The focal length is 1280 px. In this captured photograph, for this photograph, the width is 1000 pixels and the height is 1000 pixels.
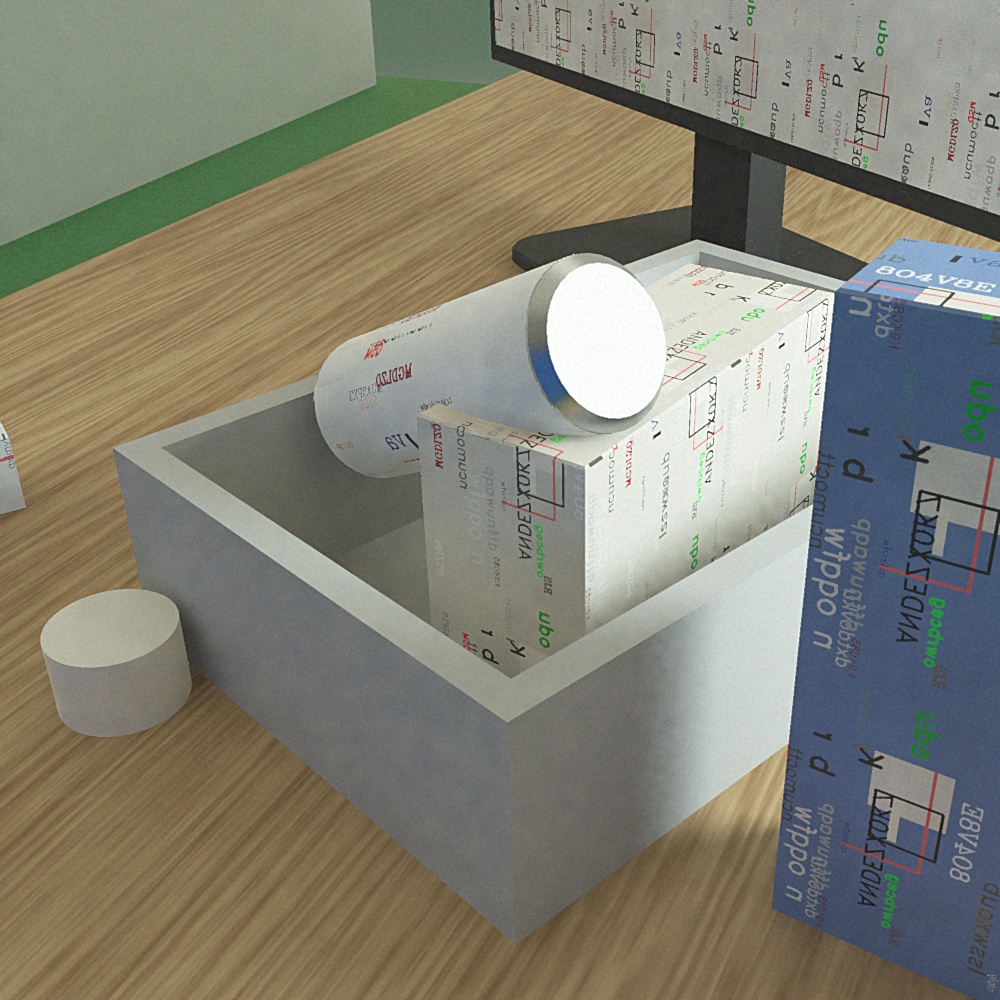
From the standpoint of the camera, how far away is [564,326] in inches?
14.18

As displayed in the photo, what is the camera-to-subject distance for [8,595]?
0.49 metres

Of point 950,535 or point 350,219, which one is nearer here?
point 950,535

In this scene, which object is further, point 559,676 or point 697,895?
point 697,895

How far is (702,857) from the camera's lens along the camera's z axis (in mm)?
364

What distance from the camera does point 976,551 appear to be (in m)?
0.27

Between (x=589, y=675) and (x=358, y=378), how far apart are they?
159 millimetres

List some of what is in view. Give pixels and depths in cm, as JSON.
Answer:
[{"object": "monitor", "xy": [782, 101], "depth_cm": 65.6}, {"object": "box", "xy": [636, 491], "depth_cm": 38.6}]

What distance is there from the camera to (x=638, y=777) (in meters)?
0.35

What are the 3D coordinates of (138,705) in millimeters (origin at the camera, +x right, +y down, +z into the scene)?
(-117, 67, 416)

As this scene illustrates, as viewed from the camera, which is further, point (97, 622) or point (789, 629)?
point (97, 622)

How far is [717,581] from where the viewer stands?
0.35 m

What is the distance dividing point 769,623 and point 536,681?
0.289 ft

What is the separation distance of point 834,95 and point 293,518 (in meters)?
0.34

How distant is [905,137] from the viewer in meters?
0.58

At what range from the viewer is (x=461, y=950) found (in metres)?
0.34

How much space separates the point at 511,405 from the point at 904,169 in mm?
311

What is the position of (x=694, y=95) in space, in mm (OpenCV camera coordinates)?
(110, -228, 723)
